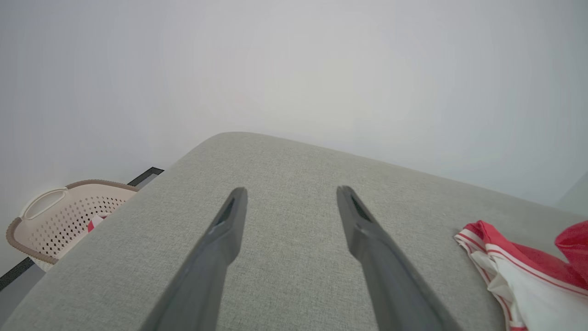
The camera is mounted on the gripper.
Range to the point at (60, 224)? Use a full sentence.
Measured from the camera, the point at (60, 224) is 590 mm away.
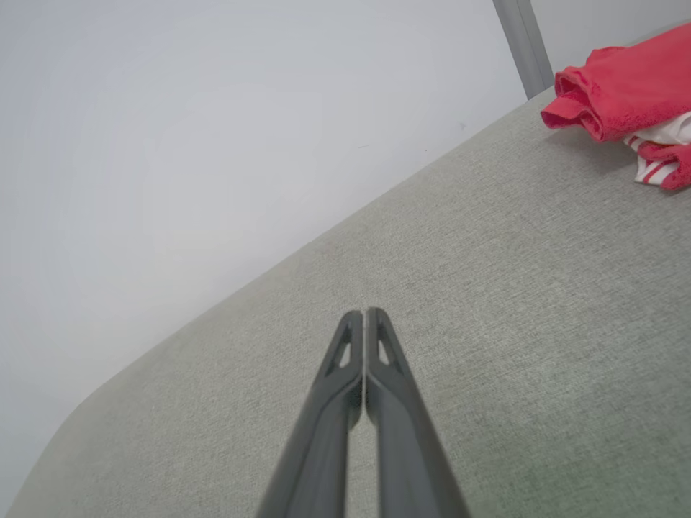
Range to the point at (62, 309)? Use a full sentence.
Measured from the camera, the point at (62, 309) is 571 mm away.
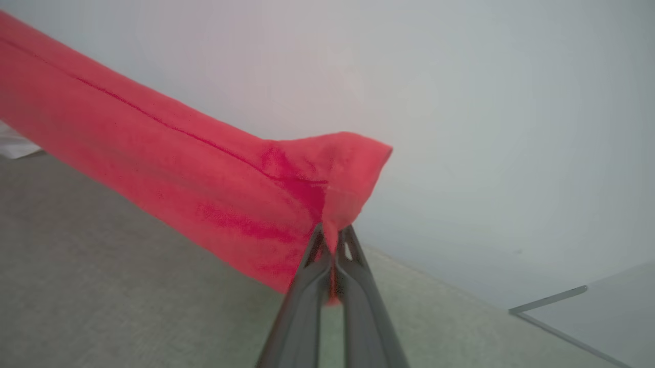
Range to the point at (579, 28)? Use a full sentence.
Measured from the camera, the point at (579, 28) is 173 mm away.
